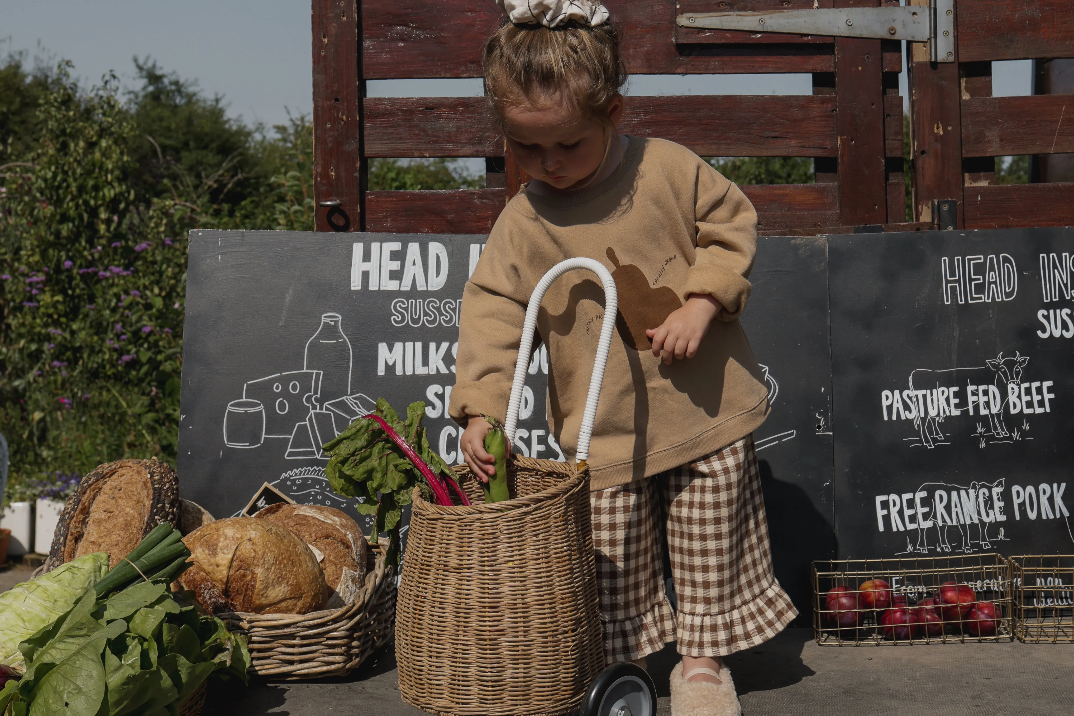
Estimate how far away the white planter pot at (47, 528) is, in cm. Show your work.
Opposite edges: (50, 498), (41, 553)
True size ≈ 28.5 cm
Apparent size = √((50 - 41)² + (553 - 498)²) = 56 px
Focal length ≈ 1060 px
Distance = focal length × true size / apparent size = 1060 × 28.5 / 56 = 539.5 cm
